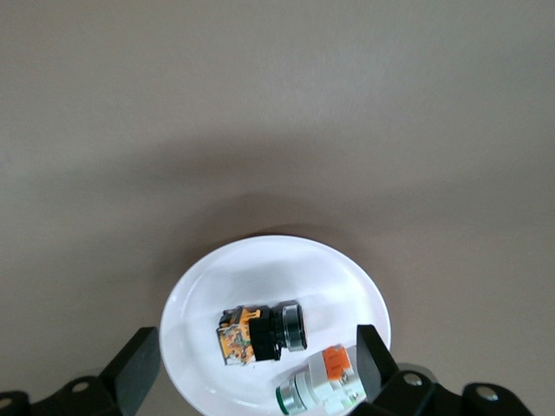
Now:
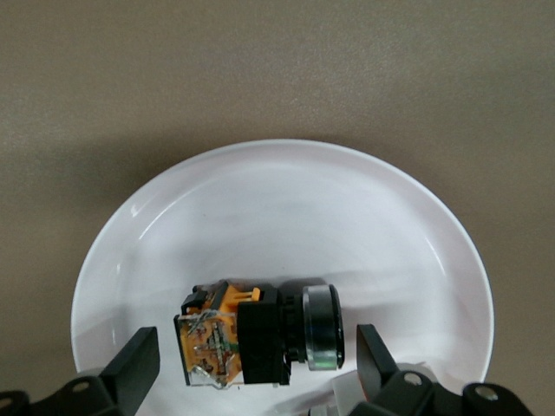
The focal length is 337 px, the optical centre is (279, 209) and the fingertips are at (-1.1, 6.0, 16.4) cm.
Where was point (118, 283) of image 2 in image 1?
[181, 313]
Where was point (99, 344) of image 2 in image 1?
[174, 347]
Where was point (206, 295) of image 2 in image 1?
[231, 315]
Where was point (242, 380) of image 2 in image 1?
[254, 360]
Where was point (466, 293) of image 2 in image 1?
[373, 301]
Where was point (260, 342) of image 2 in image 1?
[262, 339]
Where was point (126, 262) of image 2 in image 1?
[185, 301]
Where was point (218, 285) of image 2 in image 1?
[237, 309]
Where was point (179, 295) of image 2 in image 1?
[216, 316]
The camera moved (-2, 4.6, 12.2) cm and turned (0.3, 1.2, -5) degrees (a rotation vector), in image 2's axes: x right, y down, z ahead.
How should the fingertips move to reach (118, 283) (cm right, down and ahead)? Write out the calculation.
In image 1: (181, 313)
Lens distortion: small
With the camera's turn undone = (181, 313) rotated by (-0.3, -1.2, 5) degrees = (164, 306)
Shift in x = 164 − 118 = 46 px
Pixels from centre = 164 − 279 = -115 px
Depth = (focal length × move right − pixels from centre × move ahead) / shift = (337 × (-2) − (-115) × 12.2) / 46 = (-674 − (-1403)) / 46 = 729 / 46 = 15.8 cm
Right of the camera = (x − centre x) × depth / focal length = (118 − 279) × 15.8 / 337 = -7.5 cm
Down from the camera = (y − centre y) × depth / focal length = (283 − 209) × 15.8 / 337 = 3.5 cm
Offset = (right, down, depth) − fingertips = (-7.5, 3.5, 15.8) − (-1.1, 6.0, 16.4) = (-6.4, -2.5, -0.6) cm
Would the fingertips close on that exact spot? no
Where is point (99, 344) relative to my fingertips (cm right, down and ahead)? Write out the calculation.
In image 1: (174, 347)
Lens distortion: small
With the camera's turn undone = (174, 347) rotated by (-0.3, -1.2, 5) degrees = (154, 340)
Shift in x = 154 − 99 = 55 px
Pixels from centre = 154 − 279 = -125 px
Depth = (focal length × move right − pixels from centre × move ahead) / shift = (337 × (-2) − (-125) × 12.2) / 55 = (-674 − (-1525)) / 55 = 851 / 55 = 15.5 cm
Right of the camera ≈ -8.4 cm
Down from the camera ≈ 6.3 cm
Offset = (right, down, depth) − fingertips = (-8.4, 6.3, 15.5) − (-1.1, 6.0, 16.4) = (-7.3, 0.3, -0.9) cm
Would the fingertips close on that exact spot? no
